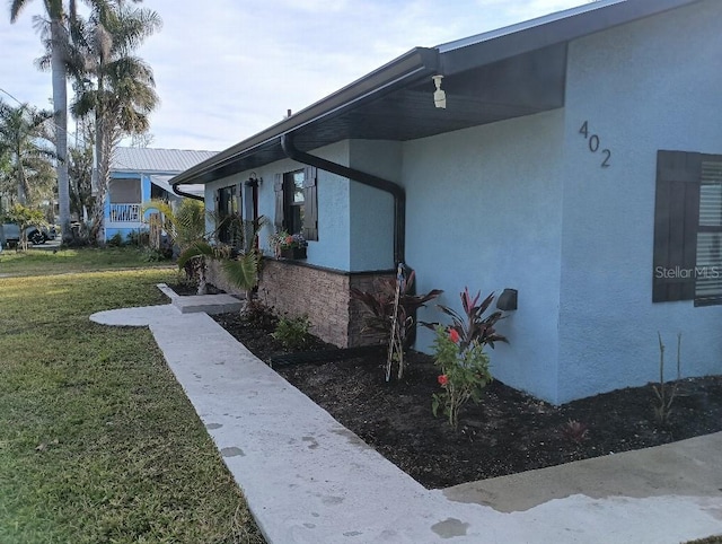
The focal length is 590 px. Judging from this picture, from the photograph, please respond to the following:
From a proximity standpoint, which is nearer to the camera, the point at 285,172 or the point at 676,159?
the point at 676,159

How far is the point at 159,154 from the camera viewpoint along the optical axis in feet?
107

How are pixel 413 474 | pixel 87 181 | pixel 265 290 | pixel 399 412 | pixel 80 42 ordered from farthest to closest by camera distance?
pixel 87 181 → pixel 80 42 → pixel 265 290 → pixel 399 412 → pixel 413 474

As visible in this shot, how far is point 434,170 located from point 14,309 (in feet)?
27.0

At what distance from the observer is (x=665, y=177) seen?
4957mm

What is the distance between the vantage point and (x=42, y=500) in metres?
3.39

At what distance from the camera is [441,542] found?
2857 millimetres

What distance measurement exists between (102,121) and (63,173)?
2.97 m

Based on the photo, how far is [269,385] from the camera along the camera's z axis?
5.62m

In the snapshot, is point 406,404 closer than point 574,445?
No

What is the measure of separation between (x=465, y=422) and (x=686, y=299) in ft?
7.81

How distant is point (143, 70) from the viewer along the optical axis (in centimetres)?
2569

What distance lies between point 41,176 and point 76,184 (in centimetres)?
575

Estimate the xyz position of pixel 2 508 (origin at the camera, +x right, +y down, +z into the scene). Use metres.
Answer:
(-2.04, 1.34, 3.33)

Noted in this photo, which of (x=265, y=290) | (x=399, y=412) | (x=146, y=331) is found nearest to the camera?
(x=399, y=412)

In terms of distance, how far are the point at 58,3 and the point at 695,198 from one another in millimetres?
28004

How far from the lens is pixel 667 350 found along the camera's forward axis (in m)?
5.18

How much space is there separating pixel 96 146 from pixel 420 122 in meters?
25.1

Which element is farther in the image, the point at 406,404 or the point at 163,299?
the point at 163,299

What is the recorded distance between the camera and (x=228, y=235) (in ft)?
42.7

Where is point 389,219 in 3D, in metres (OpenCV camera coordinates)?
(0.34, -0.63, 7.02)

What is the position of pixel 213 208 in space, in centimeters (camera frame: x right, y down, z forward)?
(-368, -159, 1462)

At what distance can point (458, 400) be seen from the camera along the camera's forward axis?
4500 millimetres
